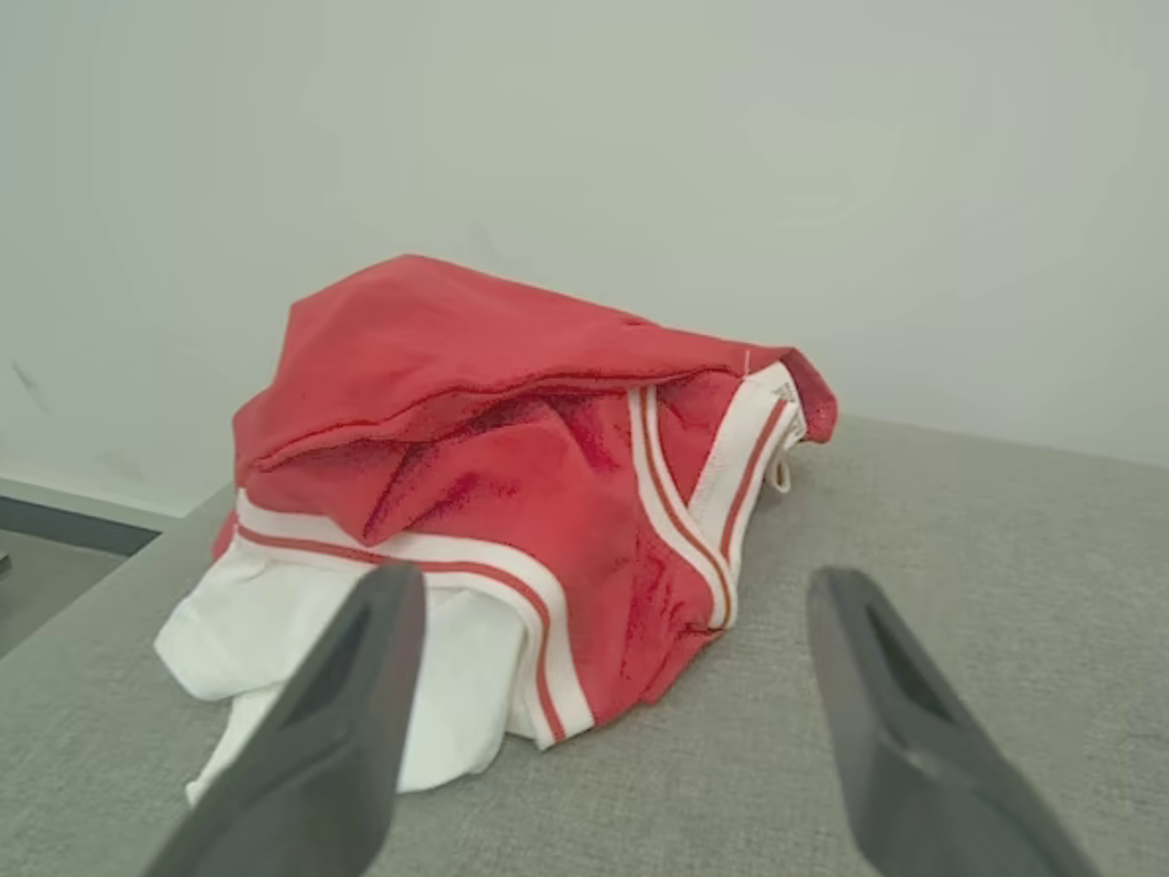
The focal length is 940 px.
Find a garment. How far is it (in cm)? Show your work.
Position in the image: (501, 485)
Endpoints: (234, 510), (720, 632)
Span in the image = sqrt((720 - 234)^2 + (632 - 510)^2) = 501 px
Actual span ≈ 15.4 cm
Distance = focal length * actual span / span in the image = 940 * 15.4 / 501 = 28.9 cm
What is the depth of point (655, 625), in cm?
28.8
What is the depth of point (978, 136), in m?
0.573
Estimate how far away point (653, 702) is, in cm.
28.6
